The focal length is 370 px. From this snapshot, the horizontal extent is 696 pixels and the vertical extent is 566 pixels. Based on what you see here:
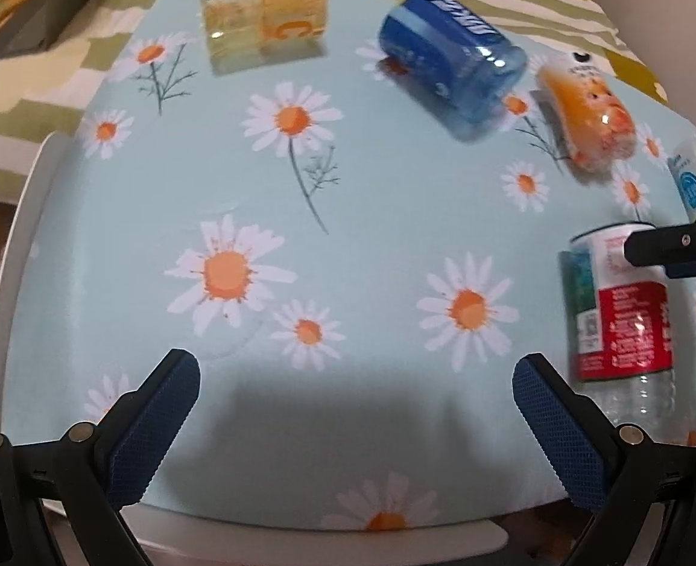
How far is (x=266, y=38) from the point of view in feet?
0.656

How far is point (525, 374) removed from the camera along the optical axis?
0.336 ft

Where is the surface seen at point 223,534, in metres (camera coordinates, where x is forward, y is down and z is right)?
(0.146, 0.126, -0.061)

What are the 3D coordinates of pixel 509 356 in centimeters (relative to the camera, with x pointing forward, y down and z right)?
(20.1, 4.5, 9.4)

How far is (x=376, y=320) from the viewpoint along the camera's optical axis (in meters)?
0.195

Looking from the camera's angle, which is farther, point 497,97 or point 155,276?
point 497,97

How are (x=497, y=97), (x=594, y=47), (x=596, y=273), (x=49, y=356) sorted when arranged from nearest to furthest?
(x=49, y=356) < (x=596, y=273) < (x=497, y=97) < (x=594, y=47)

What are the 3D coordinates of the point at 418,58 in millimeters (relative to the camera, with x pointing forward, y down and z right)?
(201, -140, 44)

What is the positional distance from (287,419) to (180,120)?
0.612 feet

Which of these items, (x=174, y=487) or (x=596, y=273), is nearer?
(x=174, y=487)

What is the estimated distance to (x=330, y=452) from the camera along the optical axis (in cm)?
17.5

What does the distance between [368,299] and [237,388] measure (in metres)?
0.082

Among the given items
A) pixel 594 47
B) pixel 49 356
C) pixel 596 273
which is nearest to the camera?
pixel 49 356

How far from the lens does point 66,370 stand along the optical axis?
0.158 m

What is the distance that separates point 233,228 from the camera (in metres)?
0.193

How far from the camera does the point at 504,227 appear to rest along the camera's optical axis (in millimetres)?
220

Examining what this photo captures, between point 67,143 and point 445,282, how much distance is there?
243 millimetres

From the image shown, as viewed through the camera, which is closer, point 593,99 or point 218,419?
point 218,419

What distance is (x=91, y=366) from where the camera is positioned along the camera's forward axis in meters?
0.163

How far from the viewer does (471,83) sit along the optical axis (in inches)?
7.52

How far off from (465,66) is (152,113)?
20.0 centimetres

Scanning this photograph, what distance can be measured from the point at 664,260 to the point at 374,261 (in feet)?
0.513

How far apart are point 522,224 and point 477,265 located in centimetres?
4.7
